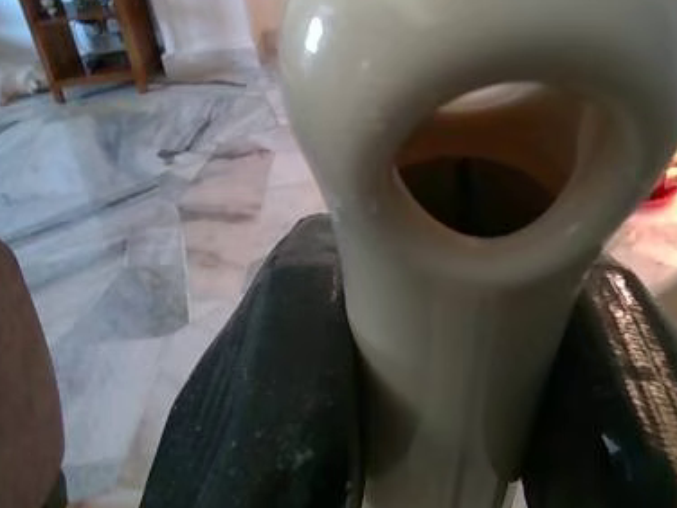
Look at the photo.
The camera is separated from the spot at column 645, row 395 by 6.3 cm.
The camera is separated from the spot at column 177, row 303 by 138.3 cm.
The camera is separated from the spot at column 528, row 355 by 6.5 cm.
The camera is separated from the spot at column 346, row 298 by 6.8 cm.
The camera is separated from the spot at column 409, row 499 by 8.4 cm.
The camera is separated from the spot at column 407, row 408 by 7.1 cm.
